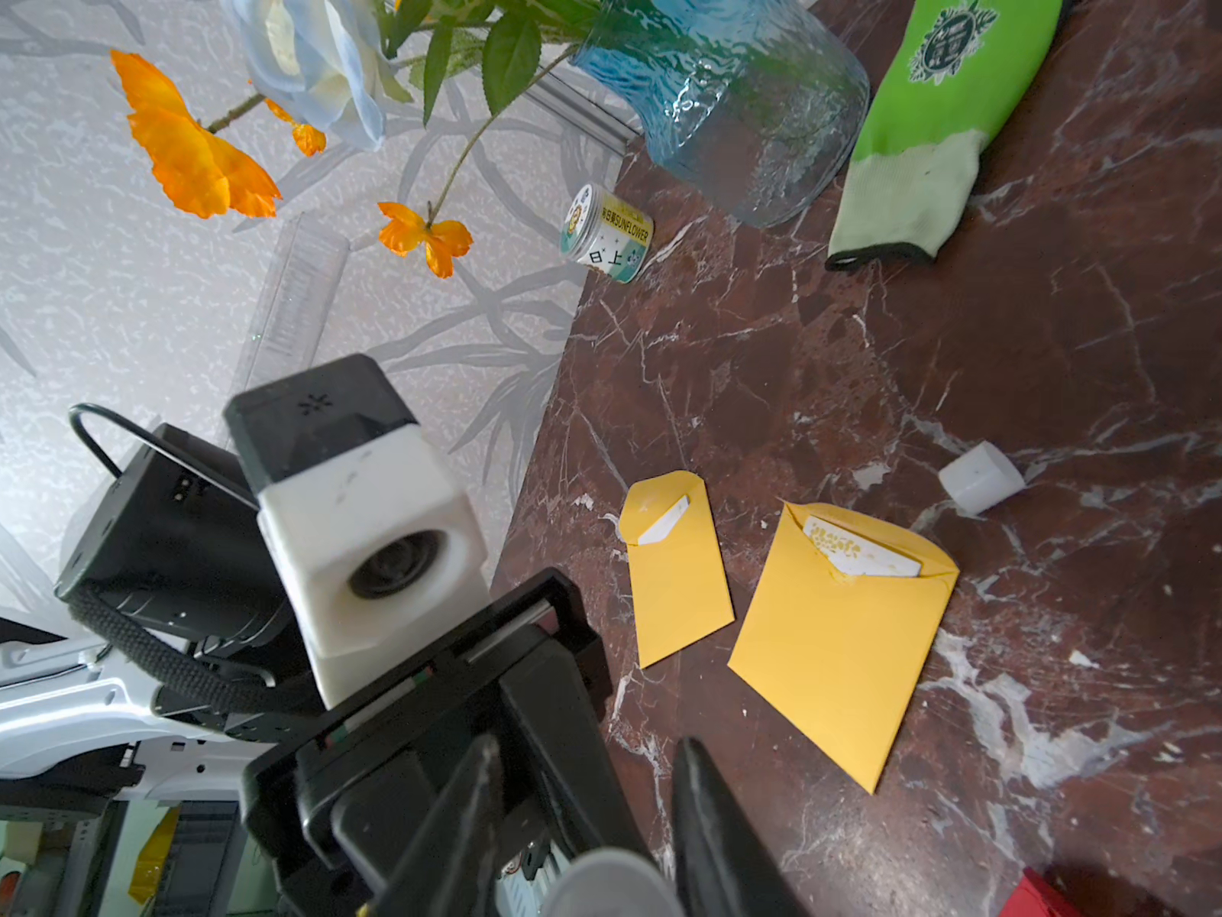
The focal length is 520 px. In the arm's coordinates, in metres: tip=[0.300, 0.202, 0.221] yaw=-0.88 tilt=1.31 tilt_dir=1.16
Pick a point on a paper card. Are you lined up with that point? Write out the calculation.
Paper card: pixel (861, 558)
Going straight down, the gripper lands at: (1102, 791)
Error right in the image ≈ -0.060 m
Error up in the image ≈ 0.104 m
Image right, in the arm's axes = (cos(yaw), sin(yaw)) = (cos(-0.88), sin(-0.88)) = (0.637, -0.771)
Image up, in the arm's axes = (-sin(yaw), cos(yaw)) = (0.771, 0.637)
Move = error right × image right + error up × image up = -0.060 × (0.637, -0.771) + 0.104 × (0.771, 0.637) = (0.042, 0.113) m
New position = tip + move = (0.300, 0.202) + (0.042, 0.113) = (0.342, 0.315) m
Distance to move = √(0.042² + 0.113²) = 0.121 m
Lined up (within 0.02 m)? 0.121 ≥ 0.02, so no
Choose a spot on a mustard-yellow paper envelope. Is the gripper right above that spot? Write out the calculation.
Mustard-yellow paper envelope: pixel (835, 638)
Going straight down, the gripper lands at: (1102, 791)
Error right in the image ≈ -0.087 m
Error up in the image ≈ 0.071 m
Image right, in the arm's axes = (cos(yaw), sin(yaw)) = (cos(-0.88), sin(-0.88)) = (0.637, -0.771)
Image up, in the arm's axes = (-sin(yaw), cos(yaw)) = (0.771, 0.637)
Move = error right × image right + error up × image up = -0.087 × (0.637, -0.771) + 0.071 × (0.771, 0.637) = (-0.001, 0.112) m
New position = tip + move = (0.300, 0.202) + (-0.001, 0.112) = (0.299, 0.314) m
Distance to move = √((-0.001)² + 0.112²) = 0.112 m
Lined up (within 0.02 m)? 0.112 ≥ 0.02, so no
